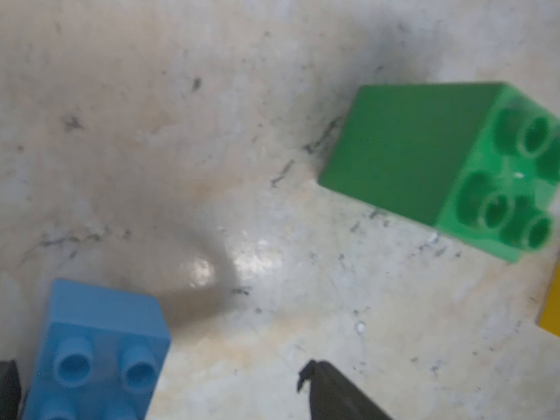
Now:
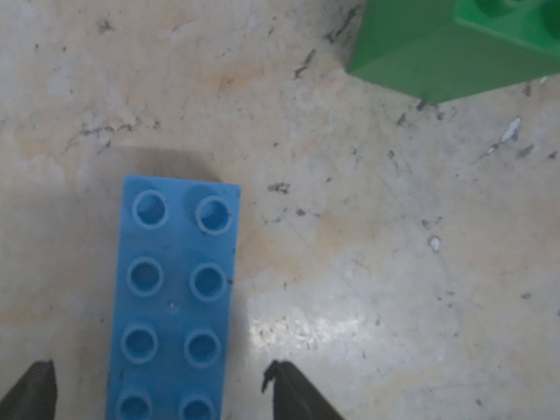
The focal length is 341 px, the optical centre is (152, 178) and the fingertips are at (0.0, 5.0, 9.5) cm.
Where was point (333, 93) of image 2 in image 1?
[303, 203]
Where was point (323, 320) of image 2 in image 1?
[262, 394]
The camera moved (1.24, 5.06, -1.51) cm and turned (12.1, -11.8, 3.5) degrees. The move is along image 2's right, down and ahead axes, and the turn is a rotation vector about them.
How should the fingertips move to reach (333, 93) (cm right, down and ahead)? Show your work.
Same point in image 1: (303, 203)
Lens distortion: small
With the camera's turn undone = (303, 203) rotated by (-12.1, 11.8, -3.5) degrees = (409, 273)
Shift in y = 273 − 93 = 180 px
Pixels from centre = 273 − 178 = 95 px
Depth = (focal length × move down − pixels from centre × move ahead) ÷ shift = (341 × 5.06 − 95 × (-1.51)) ÷ 180 = (1725.46 − (-143.45)) ÷ 180 = 1868.91 ÷ 180 = 10.4 cm
Right of the camera ≈ 5.5 cm
Down from the camera ≈ -2.4 cm
Offset = (right, down, depth) − fingertips = (5.5, -2.4, 10.4) − (0.0, 5.0, 9.5) = (5.5, -7.4, 0.9) cm
If I closed now, would that point be between the fingertips? no
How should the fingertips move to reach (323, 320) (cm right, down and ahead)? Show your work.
Same point in image 1: (262, 394)
Lens distortion: small
With the camera's turn undone = (262, 394) rotated by (-12.1, 11.8, -3.5) degrees = (399, 535)
Shift in y = 535 − 320 = 215 px
Pixels from centre = 535 − 178 = 357 px
Depth = (focal length × move down − pixels from centre × move ahead) ÷ shift = (341 × 5.06 − 357 × (-1.51)) ÷ 215 = (1725.46 − (-539.07)) ÷ 215 = 2264.53 ÷ 215 = 10.5 cm
Right of the camera ≈ 5.2 cm
Down from the camera ≈ 4.1 cm
Offset = (right, down, depth) − fingertips = (5.2, 4.1, 10.5) − (0.0, 5.0, 9.5) = (5.2, -0.9, 1.0) cm
If I closed now, would that point be between the fingertips? no
